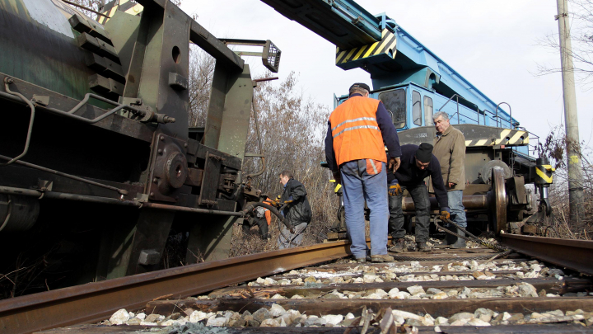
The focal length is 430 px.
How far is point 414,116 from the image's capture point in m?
8.55

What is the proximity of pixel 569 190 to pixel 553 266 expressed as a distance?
4385 millimetres

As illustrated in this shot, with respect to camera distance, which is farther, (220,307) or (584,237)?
(584,237)

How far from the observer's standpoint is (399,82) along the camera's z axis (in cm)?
992

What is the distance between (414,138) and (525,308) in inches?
262

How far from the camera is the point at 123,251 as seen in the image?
3303 mm

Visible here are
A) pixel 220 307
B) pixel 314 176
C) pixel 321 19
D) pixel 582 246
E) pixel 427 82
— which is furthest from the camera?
pixel 314 176

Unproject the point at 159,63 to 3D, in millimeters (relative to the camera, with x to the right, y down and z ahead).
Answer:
(-1113, -836, 3525)

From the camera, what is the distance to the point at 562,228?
6152 millimetres

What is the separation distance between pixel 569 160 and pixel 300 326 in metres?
6.77

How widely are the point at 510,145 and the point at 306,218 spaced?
13.3 ft

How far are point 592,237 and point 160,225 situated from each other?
5503 mm

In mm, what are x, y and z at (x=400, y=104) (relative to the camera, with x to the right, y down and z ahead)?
(2099, -1260, 8595)

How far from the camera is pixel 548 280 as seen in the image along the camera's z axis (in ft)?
7.77

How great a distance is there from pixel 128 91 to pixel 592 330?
3411 mm

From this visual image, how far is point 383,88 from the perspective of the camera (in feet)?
28.8

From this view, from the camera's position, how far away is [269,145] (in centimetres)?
1358

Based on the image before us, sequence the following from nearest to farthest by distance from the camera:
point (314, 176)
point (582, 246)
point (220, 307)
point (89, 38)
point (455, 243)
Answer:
point (220, 307) < point (582, 246) < point (89, 38) < point (455, 243) < point (314, 176)

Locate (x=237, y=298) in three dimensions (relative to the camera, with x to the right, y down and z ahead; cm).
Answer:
(-30, 67, 220)

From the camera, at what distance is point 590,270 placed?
2.38 m

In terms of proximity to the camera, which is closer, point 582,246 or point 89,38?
point 582,246

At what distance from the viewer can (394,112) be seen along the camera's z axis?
8674 mm
